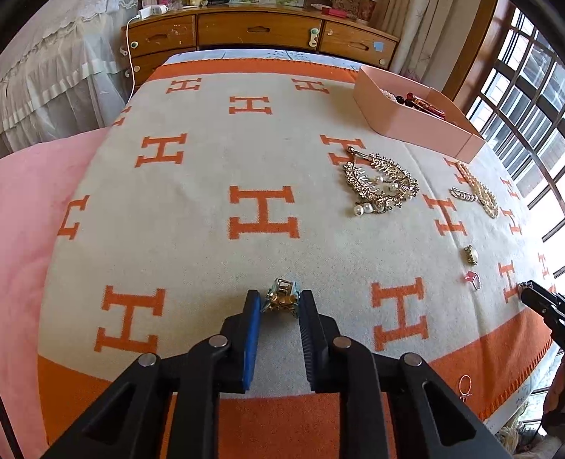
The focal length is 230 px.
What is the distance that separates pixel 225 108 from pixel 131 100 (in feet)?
0.484

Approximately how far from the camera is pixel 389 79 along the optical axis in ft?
0.902

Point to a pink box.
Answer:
[408,113]

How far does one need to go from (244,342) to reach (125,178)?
0.557ft

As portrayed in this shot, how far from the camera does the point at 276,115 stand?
8.85 inches

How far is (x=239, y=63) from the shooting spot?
30.9cm

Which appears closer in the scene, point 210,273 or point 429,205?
point 210,273

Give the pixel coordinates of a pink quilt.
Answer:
(9, 217)

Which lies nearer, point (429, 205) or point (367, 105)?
point (429, 205)

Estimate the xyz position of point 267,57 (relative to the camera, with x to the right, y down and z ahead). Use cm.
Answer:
(-2.5, -32.3, 34.6)

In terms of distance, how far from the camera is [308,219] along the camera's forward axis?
0.160 m

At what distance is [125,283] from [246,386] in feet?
0.348

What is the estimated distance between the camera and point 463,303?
0.457 ft

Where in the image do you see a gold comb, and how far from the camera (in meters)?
(381, 185), 0.190 meters

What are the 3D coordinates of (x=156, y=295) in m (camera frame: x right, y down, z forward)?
(-0.075, 0.039, 0.120)

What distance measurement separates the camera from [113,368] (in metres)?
0.091

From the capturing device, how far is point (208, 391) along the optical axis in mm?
52

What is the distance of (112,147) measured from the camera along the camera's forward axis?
180 millimetres

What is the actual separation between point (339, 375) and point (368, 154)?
0.202 meters

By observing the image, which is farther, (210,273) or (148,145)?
(148,145)
